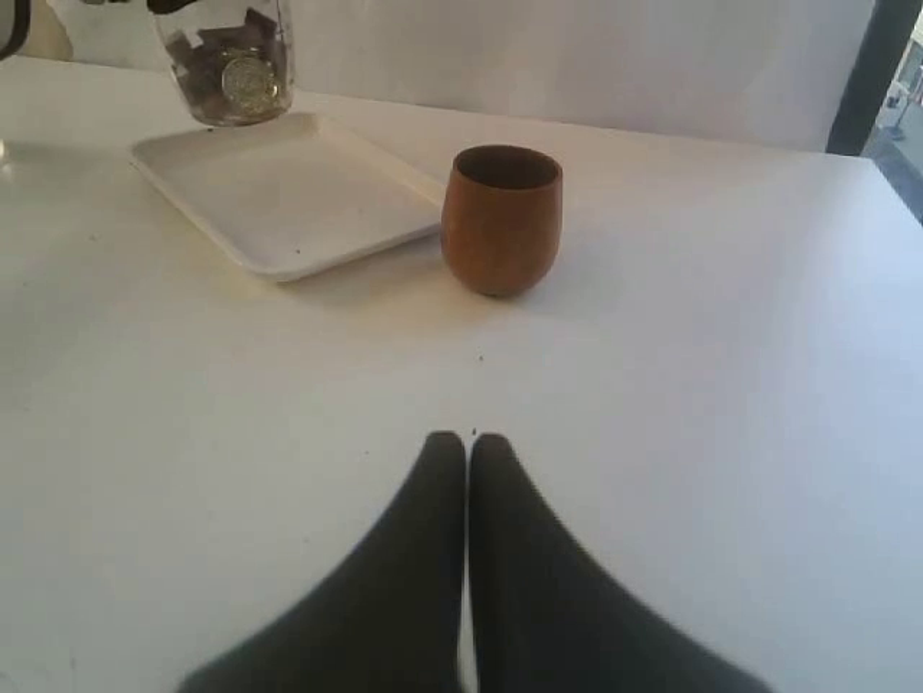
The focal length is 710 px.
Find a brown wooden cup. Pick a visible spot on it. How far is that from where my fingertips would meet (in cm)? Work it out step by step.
Where the fingertips would meet: at (469, 516), depth ≈ 12.0 cm
Brown wooden cup: at (505, 208), depth ≈ 39.7 cm
Ahead = object depth - fingertip depth = 39.7 - 12.0 = 27.7 cm
Right of the fingertips ≈ 2.4 cm
Down from the fingertips ≈ -9.4 cm
Total distance = sqrt(ahead^2 + right^2 + down^2) = sqrt(27.7^2 + 2.4^2 + (-9.4)^2) = 29.3 cm
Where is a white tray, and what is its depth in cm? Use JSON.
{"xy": [299, 198], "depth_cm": 53.4}
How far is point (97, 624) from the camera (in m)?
0.257
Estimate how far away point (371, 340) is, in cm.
40.2
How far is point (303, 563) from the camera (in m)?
0.282
